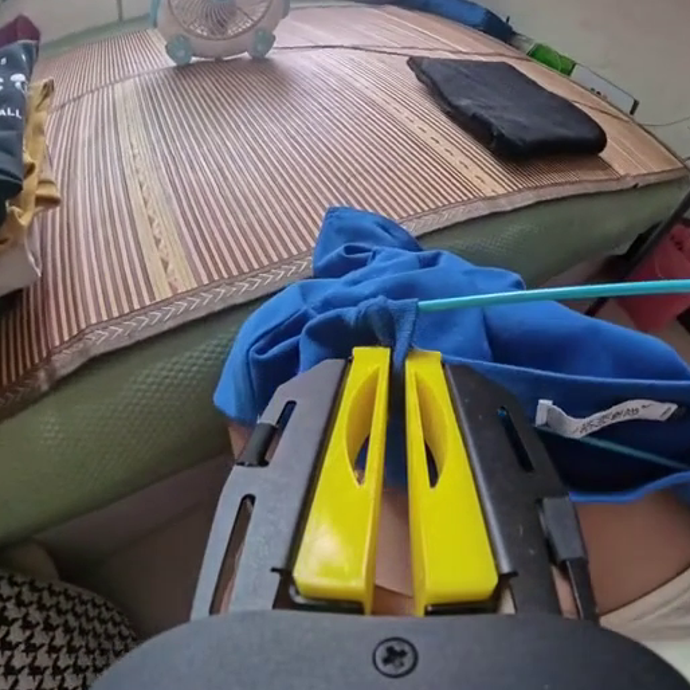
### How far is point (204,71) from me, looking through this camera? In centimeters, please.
approximately 82.0 cm

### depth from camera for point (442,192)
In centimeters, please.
approximately 59.4 cm

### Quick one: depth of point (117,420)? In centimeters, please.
approximately 38.7 cm

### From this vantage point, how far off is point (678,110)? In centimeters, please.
approximately 105.1 cm

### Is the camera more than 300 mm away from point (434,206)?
yes

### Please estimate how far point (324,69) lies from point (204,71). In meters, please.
approximately 0.313 m

